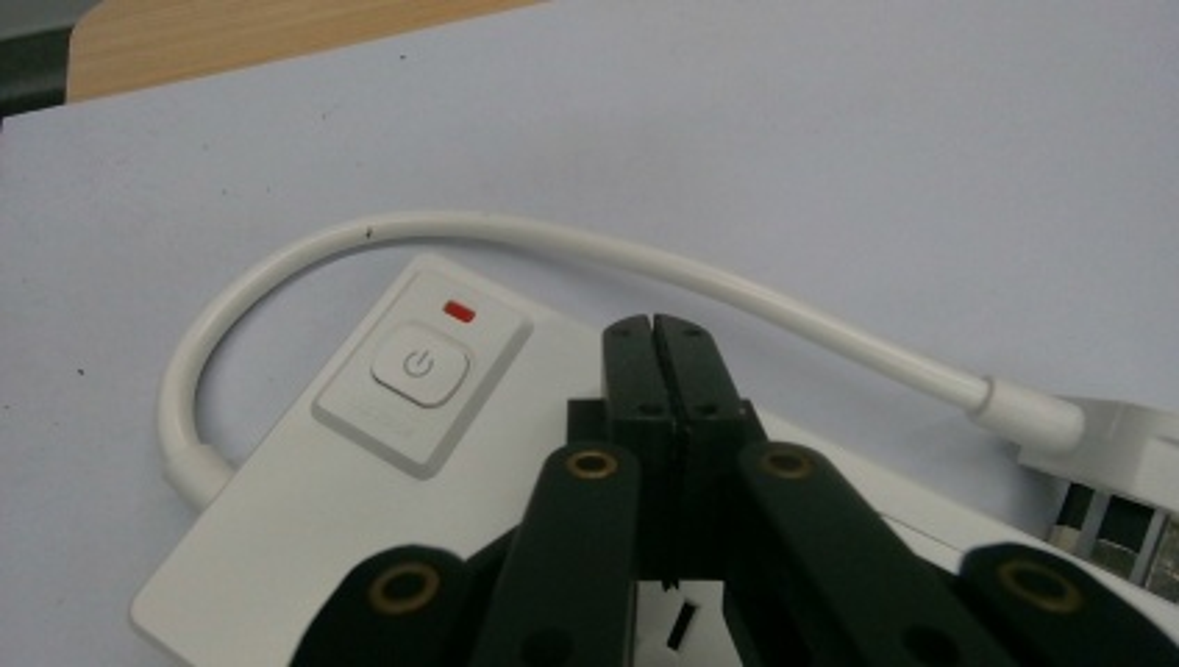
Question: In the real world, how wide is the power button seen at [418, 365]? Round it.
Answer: Maybe 2 cm.

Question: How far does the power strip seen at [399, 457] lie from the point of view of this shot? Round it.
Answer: Close to 11 cm.

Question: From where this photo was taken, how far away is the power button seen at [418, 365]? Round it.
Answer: 12 cm, roughly.

